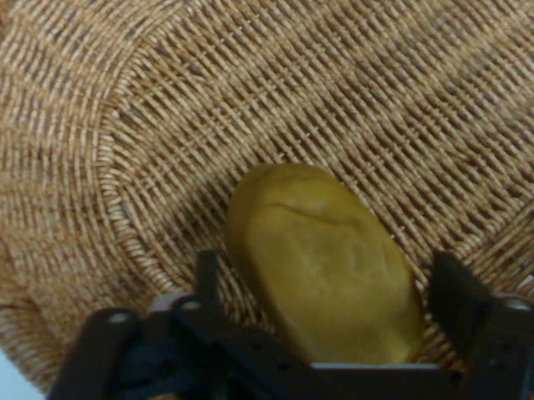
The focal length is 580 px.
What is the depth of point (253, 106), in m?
0.267
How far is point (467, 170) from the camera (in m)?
0.252
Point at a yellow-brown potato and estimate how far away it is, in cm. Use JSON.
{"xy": [322, 266], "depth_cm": 18.7}
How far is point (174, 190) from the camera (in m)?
0.258
